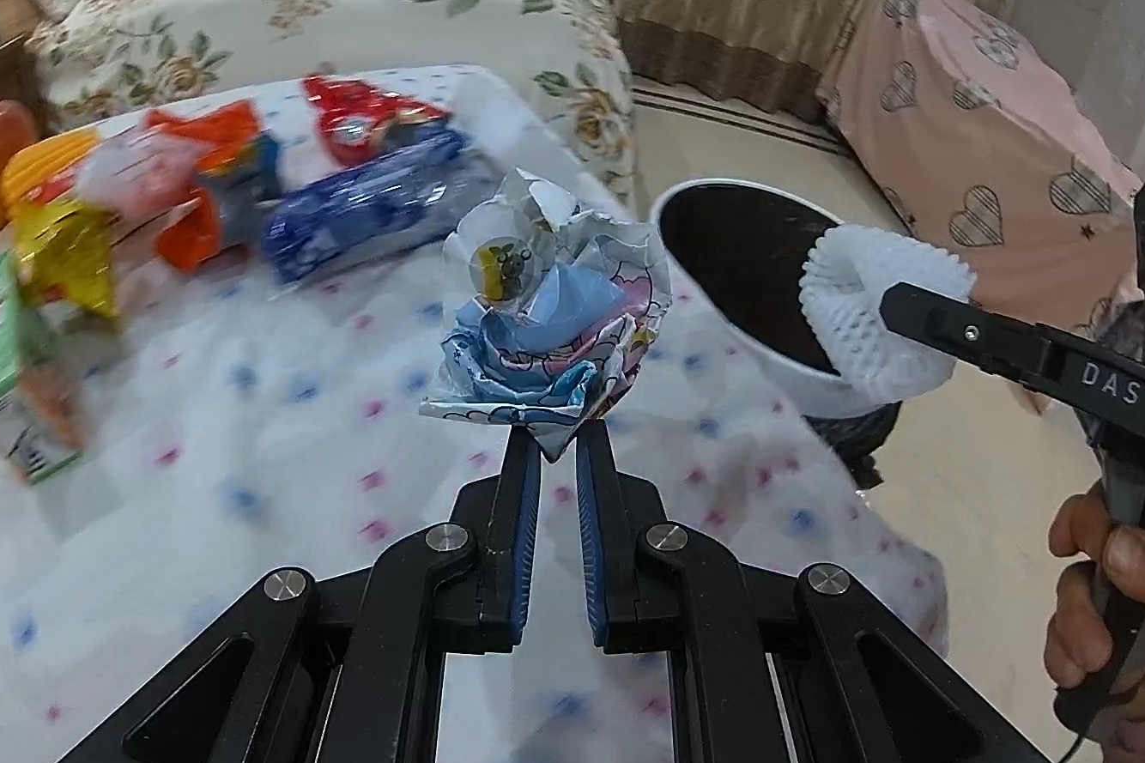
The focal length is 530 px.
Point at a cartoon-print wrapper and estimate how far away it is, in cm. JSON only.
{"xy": [565, 290], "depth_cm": 12.4}
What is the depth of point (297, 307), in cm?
20.3
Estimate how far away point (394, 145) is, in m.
0.259
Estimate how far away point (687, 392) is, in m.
0.203
